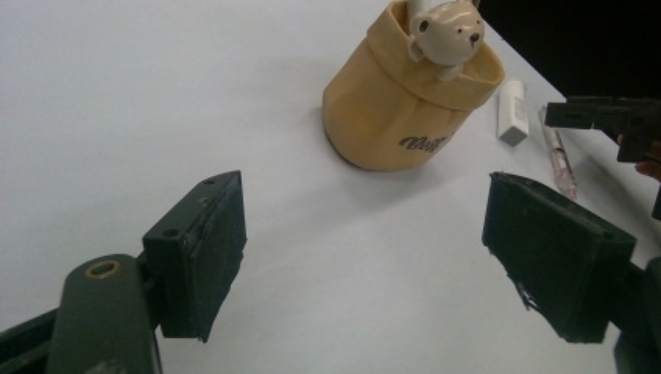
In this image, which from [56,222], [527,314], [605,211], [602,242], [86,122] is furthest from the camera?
[605,211]

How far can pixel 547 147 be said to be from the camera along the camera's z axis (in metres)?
0.346

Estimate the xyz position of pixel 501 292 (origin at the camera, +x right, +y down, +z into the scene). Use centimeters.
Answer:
(10.1, 6.2, 19.9)

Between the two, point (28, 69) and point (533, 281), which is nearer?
point (533, 281)

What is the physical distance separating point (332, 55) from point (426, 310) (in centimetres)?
20.8

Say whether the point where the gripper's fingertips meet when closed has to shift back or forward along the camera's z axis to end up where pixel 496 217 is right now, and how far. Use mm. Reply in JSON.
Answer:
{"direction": "back", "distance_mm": 18}

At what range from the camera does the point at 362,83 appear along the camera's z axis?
0.184 meters

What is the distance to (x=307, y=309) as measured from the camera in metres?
0.146

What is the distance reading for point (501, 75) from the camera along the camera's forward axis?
7.27 inches

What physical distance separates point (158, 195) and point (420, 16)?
0.444 feet

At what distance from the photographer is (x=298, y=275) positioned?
0.505 ft

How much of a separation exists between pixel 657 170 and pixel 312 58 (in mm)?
352

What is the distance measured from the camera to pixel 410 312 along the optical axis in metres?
0.167

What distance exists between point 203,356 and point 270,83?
16.7cm

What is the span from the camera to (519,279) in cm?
8.6

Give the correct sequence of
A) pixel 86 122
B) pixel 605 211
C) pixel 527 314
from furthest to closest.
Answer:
pixel 605 211 → pixel 527 314 → pixel 86 122

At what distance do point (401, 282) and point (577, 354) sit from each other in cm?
11.9

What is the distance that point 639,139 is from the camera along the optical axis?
0.281 meters

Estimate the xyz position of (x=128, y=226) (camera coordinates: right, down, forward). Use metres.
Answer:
(-0.082, 0.016, 0.136)

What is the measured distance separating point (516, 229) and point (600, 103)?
35.7 centimetres

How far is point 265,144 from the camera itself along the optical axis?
0.193m

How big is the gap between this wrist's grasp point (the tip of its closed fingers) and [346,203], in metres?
0.078

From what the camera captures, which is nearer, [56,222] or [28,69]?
[56,222]

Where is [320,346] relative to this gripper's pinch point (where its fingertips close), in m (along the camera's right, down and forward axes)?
(-0.014, 0.058, 0.026)

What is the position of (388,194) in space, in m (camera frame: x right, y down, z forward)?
(0.036, 0.004, 0.210)

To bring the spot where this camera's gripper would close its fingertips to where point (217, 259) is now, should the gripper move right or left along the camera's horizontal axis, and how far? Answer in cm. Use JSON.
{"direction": "left", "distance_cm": 3.6}

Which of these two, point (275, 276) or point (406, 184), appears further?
point (406, 184)
